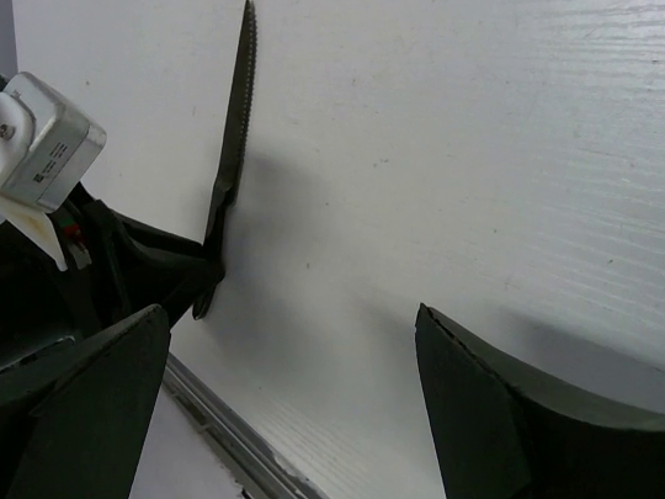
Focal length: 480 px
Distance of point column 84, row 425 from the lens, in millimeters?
About 91 millimeters from the camera.

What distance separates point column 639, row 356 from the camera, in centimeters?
The camera is 15.9 centimeters from point column 639, row 356.

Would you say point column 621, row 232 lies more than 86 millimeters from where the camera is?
Yes

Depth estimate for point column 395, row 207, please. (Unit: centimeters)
Looks like 22.1 centimeters.

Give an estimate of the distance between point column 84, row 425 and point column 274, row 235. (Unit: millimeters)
Roughly 199 millimeters.

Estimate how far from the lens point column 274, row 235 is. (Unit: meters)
0.285 meters or so.

